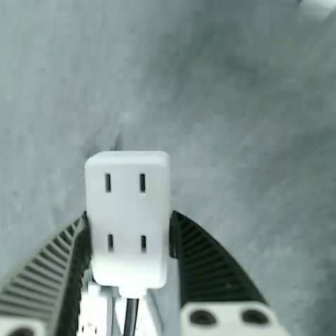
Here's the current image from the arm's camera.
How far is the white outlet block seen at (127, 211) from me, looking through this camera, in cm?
11.9 centimeters

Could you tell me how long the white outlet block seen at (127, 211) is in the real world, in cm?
5.9 centimeters

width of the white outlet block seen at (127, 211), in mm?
30 millimeters

